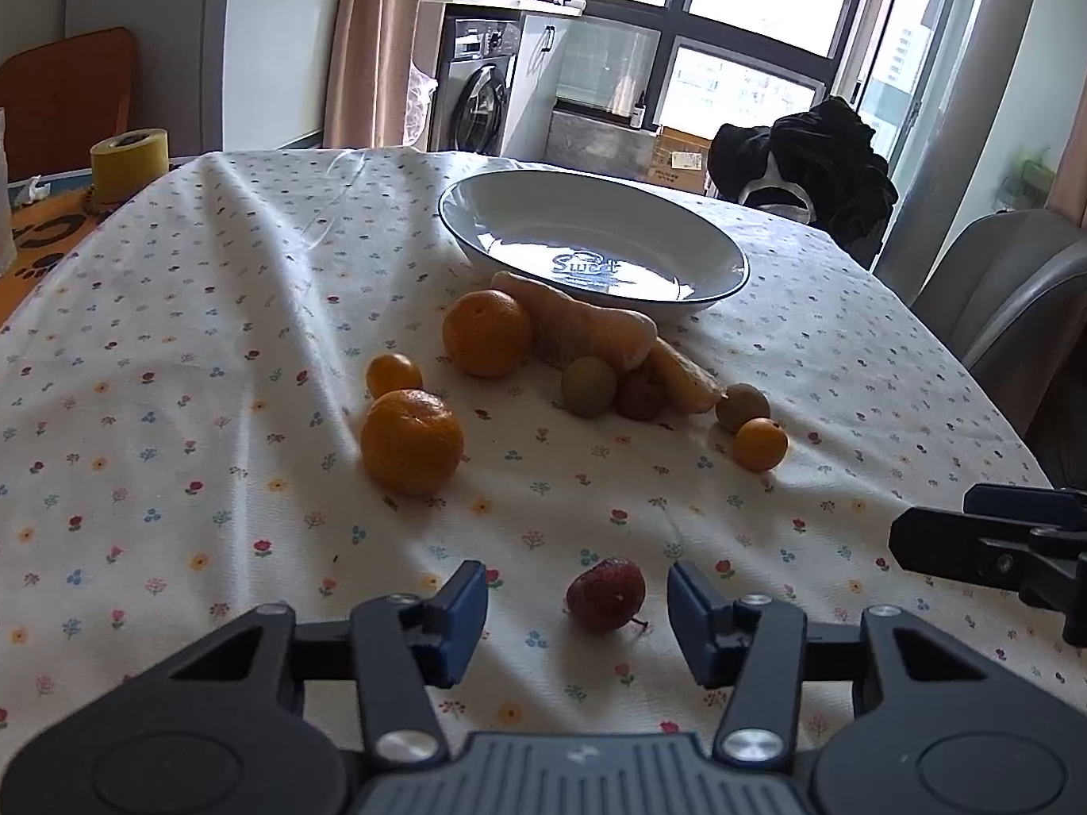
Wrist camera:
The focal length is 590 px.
**Question:** Towing the small dark red fruit at (607, 597) and the yellow tape roll away from the lens together, is the small dark red fruit at (607, 597) the trailing one?
**Answer:** Yes.

**Question:** If the two were slid sideways, each keeping its distance from the camera, until they overlapped in the picture, which of the small dark red fruit at (607, 597) or the yellow tape roll would be partly hidden?
**Answer:** The yellow tape roll.

**Question:** To push the small dark red fruit at (607, 597) away from the yellow tape roll, which side of the small dark red fruit at (607, 597) does my hand go on, right or left, from the camera's view?
**Answer:** Left.

**Question:** Is the yellow tape roll farther from the right or left edge of the photo?
**Answer:** Right.

**Question:** If the gripper ignored the item closer to the image's bottom edge, which of the yellow tape roll or the small dark red fruit at (607, 597) would it pick?
**Answer:** The yellow tape roll.

**Question:** Which of the small dark red fruit at (607, 597) or the yellow tape roll has the larger y coordinate if y increases upward in the image?
**Answer:** The yellow tape roll.

